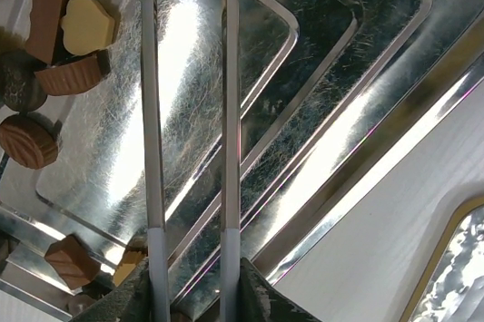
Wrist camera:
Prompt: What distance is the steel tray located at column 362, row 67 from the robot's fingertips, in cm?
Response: 13.8 centimeters

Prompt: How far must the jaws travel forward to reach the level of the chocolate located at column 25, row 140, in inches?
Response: 3.8 inches

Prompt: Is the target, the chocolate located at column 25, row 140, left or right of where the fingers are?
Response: left

